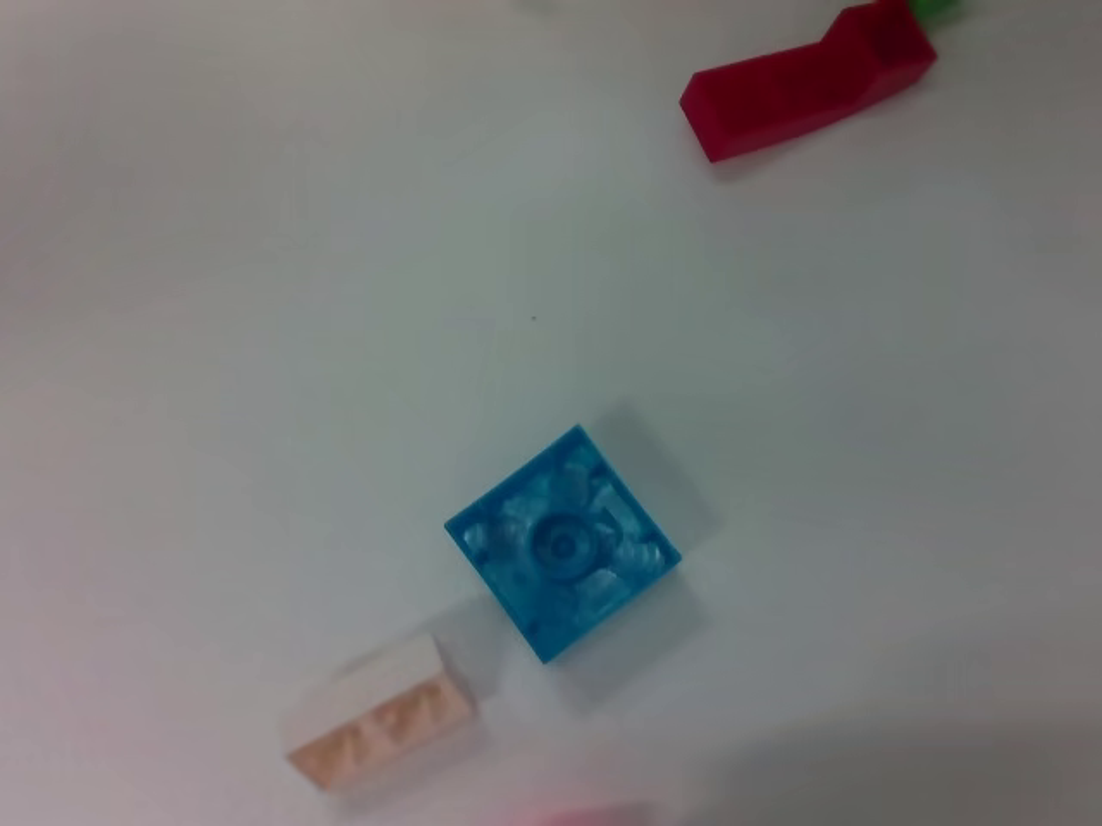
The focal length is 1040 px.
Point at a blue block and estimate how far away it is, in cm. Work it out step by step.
Position in the image: (560, 541)
Endpoints: (511, 476), (612, 611)
Apparent size = √((612 - 511)² + (611 - 476)²) = 169 px
Real size ≈ 3.0 cm
Depth = focal length × real size / apparent size = 1040 × 3.0 / 169 = 18.5 cm
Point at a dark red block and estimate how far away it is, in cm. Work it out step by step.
Position in the image: (770, 98)
Endpoints: (693, 128), (922, 30)
Apparent size = √((922 - 693)² + (128 - 30)²) = 249 px
Real size ≈ 4.9 cm
Depth = focal length × real size / apparent size = 1040 × 4.9 / 249 = 20.5 cm
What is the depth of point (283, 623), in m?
0.193
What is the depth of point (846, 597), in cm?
19.0
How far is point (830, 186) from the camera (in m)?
0.209
